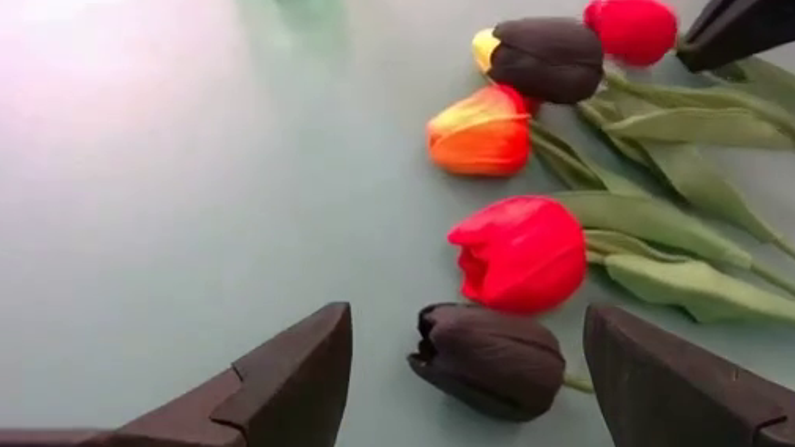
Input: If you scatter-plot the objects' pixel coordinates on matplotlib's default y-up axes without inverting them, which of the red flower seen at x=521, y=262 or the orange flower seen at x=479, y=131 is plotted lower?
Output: the orange flower
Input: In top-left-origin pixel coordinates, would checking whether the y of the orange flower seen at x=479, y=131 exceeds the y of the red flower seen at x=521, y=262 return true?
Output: no
